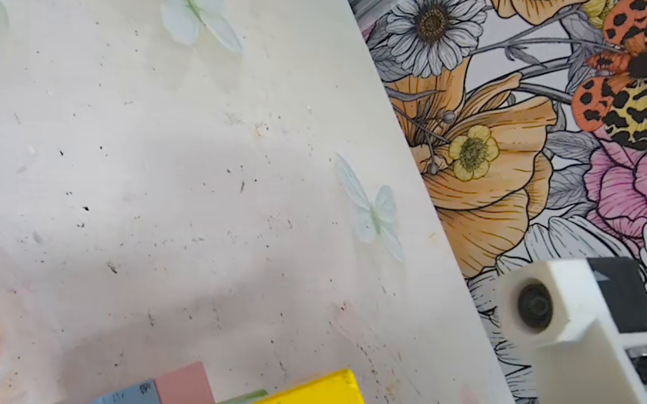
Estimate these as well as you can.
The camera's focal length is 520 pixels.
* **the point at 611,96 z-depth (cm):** 67.6
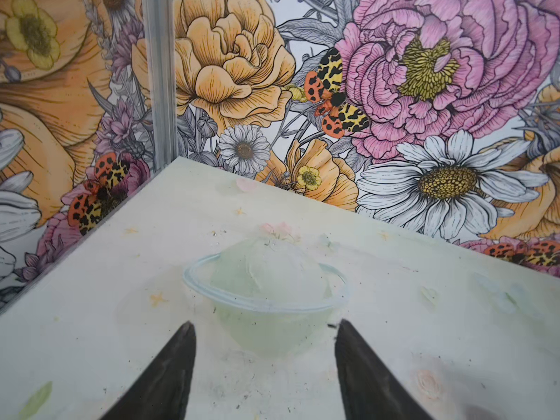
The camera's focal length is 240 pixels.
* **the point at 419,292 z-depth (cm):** 45.0
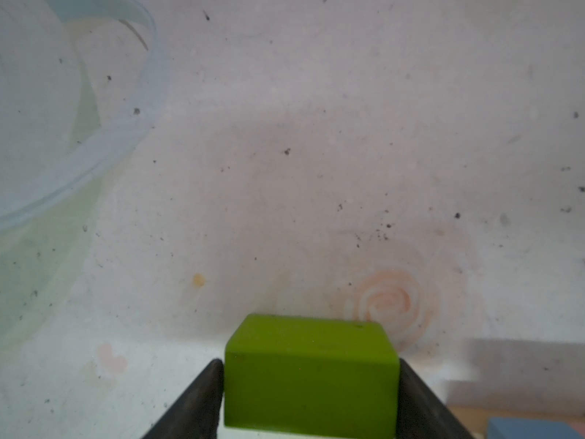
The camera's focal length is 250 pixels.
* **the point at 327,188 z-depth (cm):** 11.1
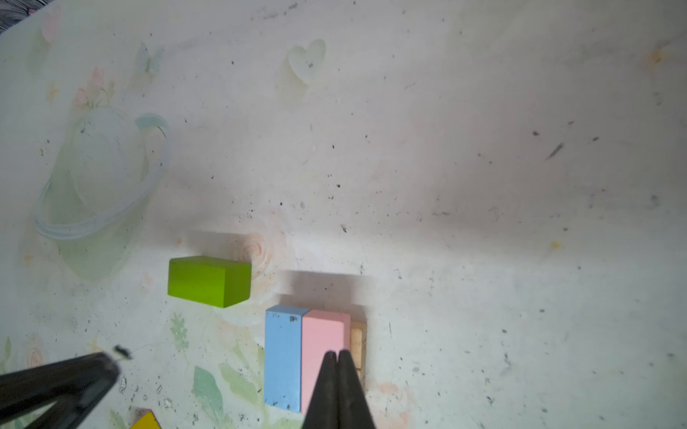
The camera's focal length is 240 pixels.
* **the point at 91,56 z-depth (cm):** 29.9
